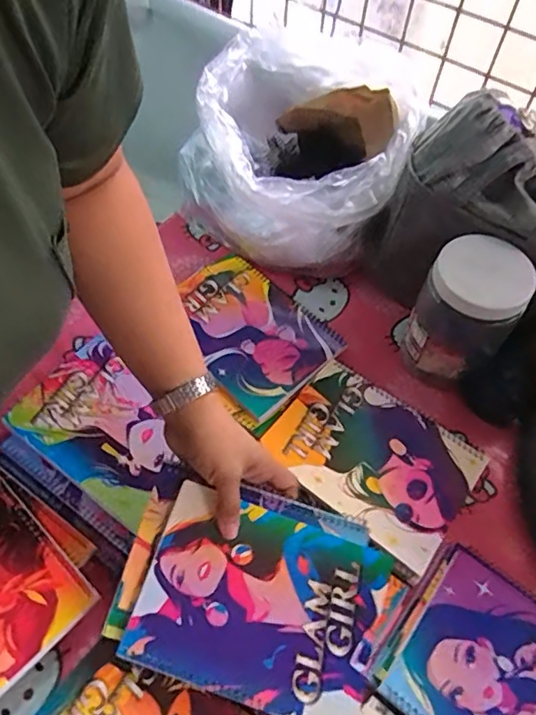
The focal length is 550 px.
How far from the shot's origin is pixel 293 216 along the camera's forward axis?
0.626 m

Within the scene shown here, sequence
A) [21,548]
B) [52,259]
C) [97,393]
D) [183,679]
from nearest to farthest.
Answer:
[52,259] < [183,679] < [21,548] < [97,393]

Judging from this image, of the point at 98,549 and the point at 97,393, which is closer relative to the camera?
the point at 98,549

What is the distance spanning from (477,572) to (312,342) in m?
0.294

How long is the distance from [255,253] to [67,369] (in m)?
0.264

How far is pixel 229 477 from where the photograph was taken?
1.525ft

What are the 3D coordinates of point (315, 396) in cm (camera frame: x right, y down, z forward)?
(5.1, 4.3, 60.6)

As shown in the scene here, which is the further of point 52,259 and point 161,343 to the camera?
point 161,343

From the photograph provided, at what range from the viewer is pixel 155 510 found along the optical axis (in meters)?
0.483

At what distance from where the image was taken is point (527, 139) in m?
0.520

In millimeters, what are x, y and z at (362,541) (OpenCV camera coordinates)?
(85, 166, 501)

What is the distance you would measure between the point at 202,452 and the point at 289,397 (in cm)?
16.9

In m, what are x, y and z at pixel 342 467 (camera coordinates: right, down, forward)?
(0.076, 0.112, 0.565)

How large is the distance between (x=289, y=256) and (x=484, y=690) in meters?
0.490

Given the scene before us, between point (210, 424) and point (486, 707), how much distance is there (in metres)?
0.332

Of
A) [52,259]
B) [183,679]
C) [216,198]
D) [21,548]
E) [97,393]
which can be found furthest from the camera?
[216,198]

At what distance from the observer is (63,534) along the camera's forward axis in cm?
52.4

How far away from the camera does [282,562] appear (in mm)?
484

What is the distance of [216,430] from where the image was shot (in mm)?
471

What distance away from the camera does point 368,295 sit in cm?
70.4

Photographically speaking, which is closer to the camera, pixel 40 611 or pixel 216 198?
pixel 40 611

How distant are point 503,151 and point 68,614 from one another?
0.579m

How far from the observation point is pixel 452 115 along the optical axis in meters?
0.555
